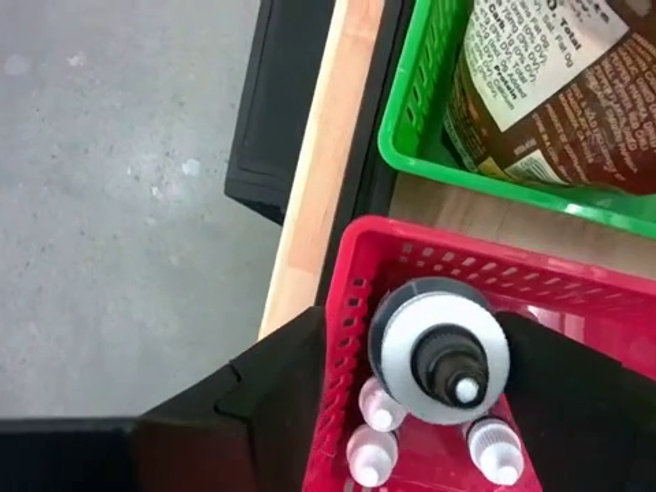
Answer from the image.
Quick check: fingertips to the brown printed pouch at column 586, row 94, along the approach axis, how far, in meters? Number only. 0.015
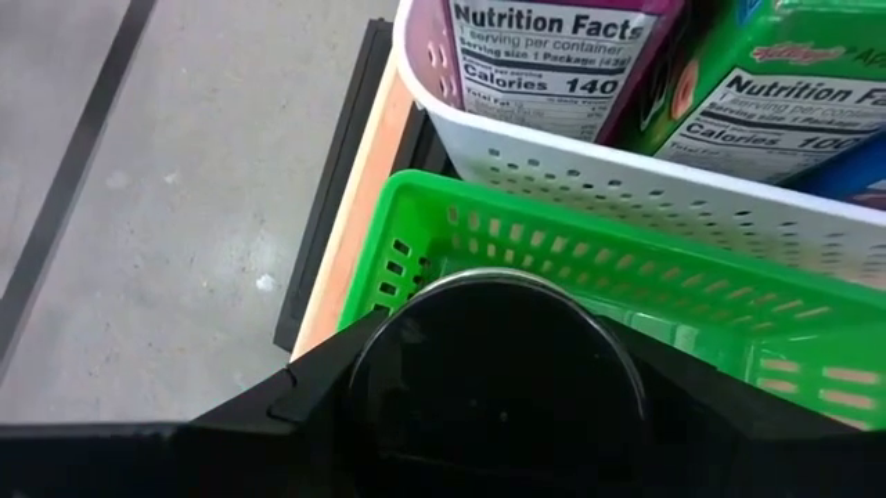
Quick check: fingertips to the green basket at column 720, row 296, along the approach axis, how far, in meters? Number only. 0.032
